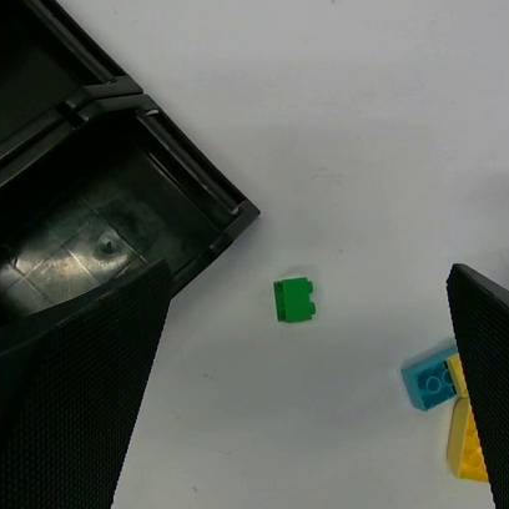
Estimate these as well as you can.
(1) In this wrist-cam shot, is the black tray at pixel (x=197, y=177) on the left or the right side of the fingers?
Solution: The black tray lies to the gripper's left.
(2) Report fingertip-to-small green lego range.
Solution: The distance separating the small green lego from the fingertips is 21.2 cm.
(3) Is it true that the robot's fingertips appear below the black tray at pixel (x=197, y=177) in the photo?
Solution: Yes.
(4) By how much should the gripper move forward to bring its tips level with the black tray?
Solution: For the fingertips to be even with the black tray, the arm must advance 15.1 cm.
